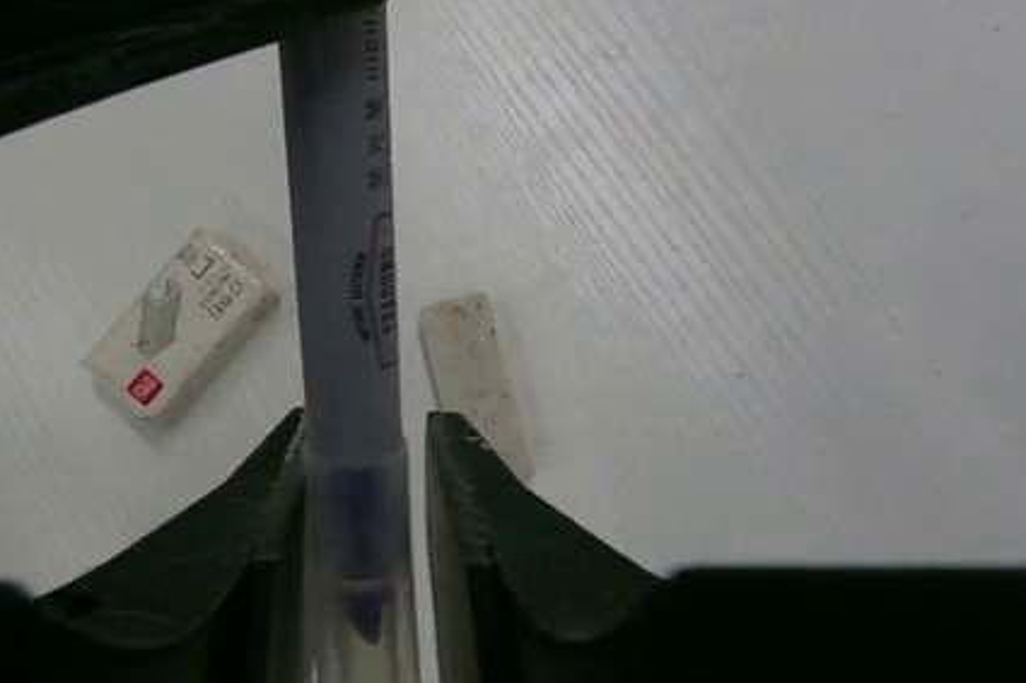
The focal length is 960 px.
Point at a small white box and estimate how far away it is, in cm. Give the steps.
Pixel: (201, 307)
Opposite edges: (119, 399), (246, 257)
Size in pixels = √((246 - 119)² + (399 - 257)²) = 191 px
True size ≈ 5.5 cm
Depth = focal length × true size / size in pixels = 960 × 5.5 / 191 = 27.6 cm
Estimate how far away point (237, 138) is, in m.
0.304
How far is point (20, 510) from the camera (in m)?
0.288
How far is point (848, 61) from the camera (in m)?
0.283
